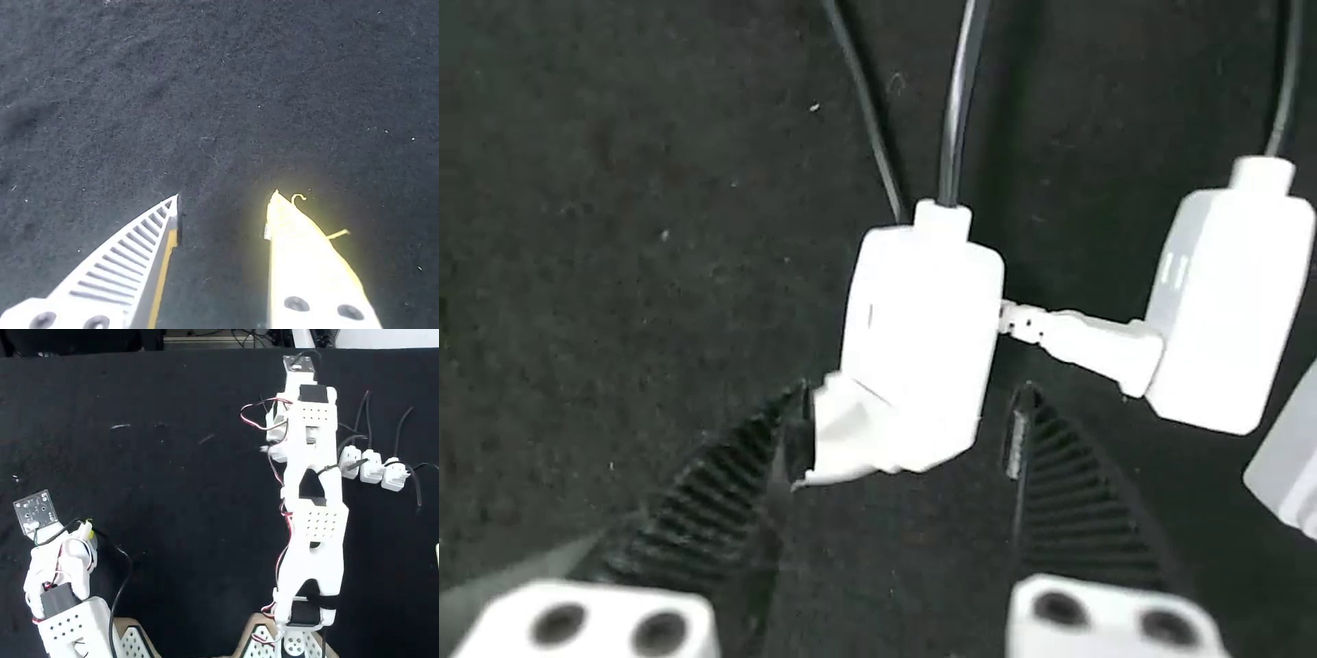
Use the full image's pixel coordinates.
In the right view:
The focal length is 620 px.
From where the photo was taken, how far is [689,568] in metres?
0.083

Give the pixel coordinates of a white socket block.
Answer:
(918, 331)

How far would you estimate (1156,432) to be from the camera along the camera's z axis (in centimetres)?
16.2

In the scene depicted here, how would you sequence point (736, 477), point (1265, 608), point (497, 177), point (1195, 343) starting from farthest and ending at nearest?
point (1265, 608)
point (497, 177)
point (1195, 343)
point (736, 477)

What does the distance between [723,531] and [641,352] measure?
8.5cm

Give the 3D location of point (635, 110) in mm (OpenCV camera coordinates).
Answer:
(-55, -49, 147)

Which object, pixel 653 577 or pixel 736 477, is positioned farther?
pixel 736 477

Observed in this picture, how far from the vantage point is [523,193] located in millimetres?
154

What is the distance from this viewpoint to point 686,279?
15.7 cm

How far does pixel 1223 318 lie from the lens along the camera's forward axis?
129mm

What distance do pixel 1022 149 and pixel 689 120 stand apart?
3.08 inches

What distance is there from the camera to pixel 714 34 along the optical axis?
141 millimetres

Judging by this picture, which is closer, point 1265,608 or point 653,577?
point 653,577

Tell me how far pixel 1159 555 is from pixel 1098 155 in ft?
0.304

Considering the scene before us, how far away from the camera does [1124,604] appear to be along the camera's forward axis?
75 mm

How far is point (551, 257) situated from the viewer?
158 mm

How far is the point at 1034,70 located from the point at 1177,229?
0.048m

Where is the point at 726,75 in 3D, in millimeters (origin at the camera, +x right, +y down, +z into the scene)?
(-33, -56, 144)
